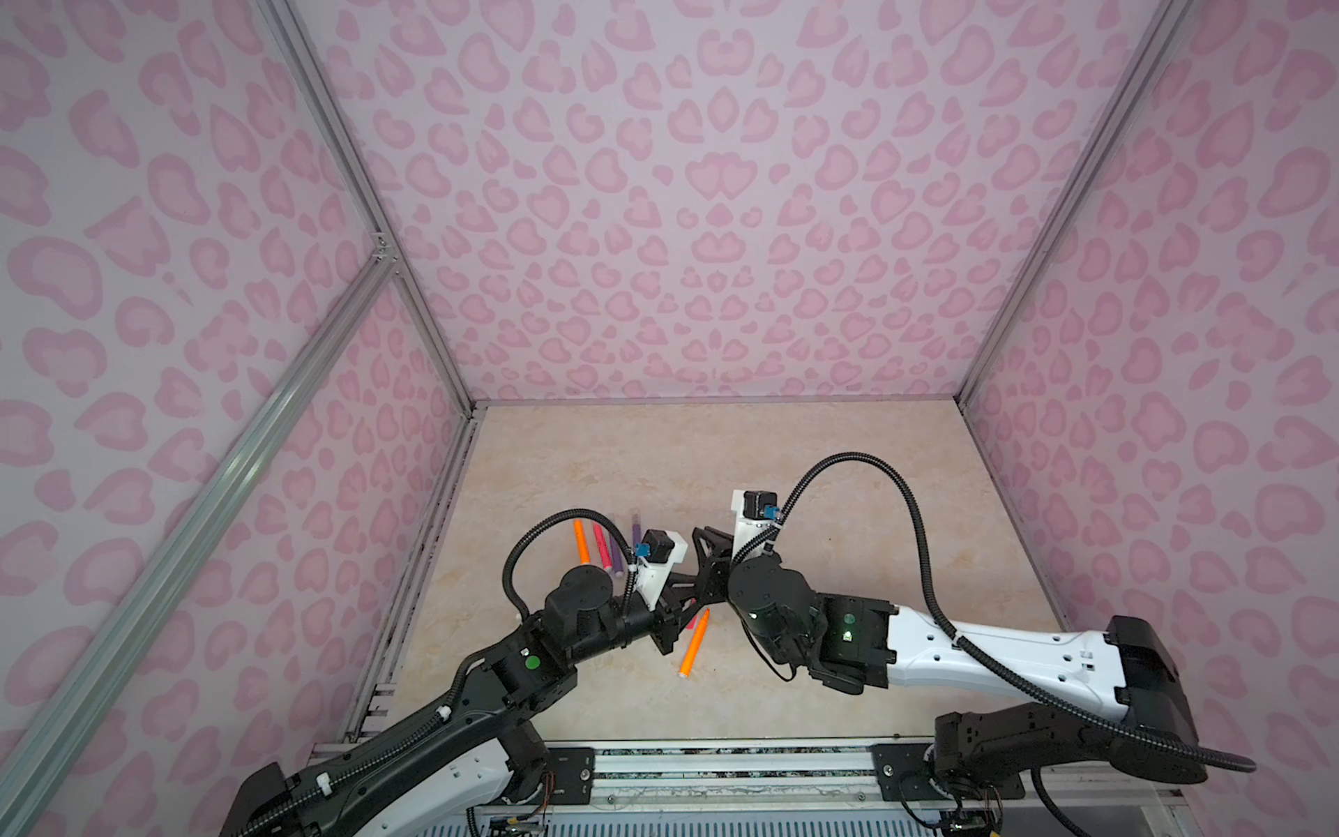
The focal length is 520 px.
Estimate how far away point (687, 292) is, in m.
1.05
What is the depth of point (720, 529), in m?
1.02
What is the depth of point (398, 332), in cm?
101.0
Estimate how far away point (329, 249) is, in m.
0.81
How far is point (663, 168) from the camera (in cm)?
87.9
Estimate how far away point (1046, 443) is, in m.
1.01
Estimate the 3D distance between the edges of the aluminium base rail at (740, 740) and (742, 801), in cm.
7.5
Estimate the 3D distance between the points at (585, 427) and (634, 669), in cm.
55.3
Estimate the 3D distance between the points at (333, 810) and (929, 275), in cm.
115.9
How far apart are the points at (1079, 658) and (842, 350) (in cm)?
82.9
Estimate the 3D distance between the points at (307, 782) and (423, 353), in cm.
85.3
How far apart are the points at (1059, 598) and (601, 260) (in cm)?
107.2
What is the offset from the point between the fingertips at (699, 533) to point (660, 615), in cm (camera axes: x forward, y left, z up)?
-8.5, 4.7, -8.1
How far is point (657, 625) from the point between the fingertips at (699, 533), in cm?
13.0
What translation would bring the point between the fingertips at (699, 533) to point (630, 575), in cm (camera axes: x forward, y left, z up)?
-10.4, 8.0, -2.9
